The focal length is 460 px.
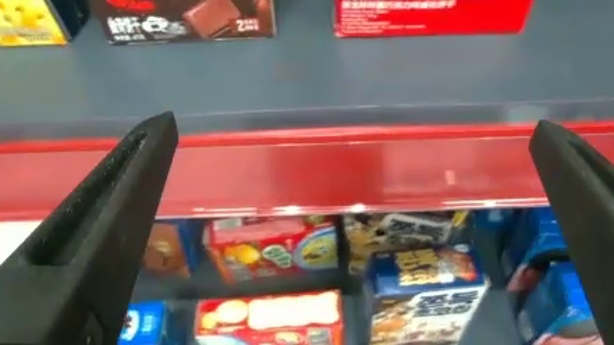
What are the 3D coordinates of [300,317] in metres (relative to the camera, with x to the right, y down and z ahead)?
(-0.007, 0.153, 0.488)

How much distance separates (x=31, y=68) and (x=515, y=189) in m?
0.261

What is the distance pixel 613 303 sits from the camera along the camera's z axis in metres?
0.088

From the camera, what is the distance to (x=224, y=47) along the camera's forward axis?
0.248m

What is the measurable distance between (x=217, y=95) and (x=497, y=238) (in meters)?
0.488

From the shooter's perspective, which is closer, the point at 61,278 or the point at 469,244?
the point at 61,278

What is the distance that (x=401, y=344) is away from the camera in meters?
0.517

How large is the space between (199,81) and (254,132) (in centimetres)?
4.8

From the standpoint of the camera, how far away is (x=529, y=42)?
0.775 ft

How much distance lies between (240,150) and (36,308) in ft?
0.473

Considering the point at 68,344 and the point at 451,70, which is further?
the point at 451,70

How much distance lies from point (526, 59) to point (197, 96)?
0.551 feet

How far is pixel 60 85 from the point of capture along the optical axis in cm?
23.9

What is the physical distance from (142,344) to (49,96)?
1.111 feet

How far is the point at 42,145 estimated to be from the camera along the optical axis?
0.716 feet

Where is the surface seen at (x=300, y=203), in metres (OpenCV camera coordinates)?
(-0.003, 0.015, 0.221)

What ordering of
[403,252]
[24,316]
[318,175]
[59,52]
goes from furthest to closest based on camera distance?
[403,252] > [59,52] > [318,175] > [24,316]

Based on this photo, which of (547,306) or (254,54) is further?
(547,306)

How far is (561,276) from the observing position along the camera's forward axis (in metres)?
0.458

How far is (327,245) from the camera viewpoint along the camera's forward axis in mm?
571

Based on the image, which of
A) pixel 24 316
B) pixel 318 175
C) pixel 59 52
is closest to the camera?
pixel 24 316

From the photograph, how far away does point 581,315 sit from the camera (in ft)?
1.454

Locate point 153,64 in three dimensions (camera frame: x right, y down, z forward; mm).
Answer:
(-82, -58, 244)
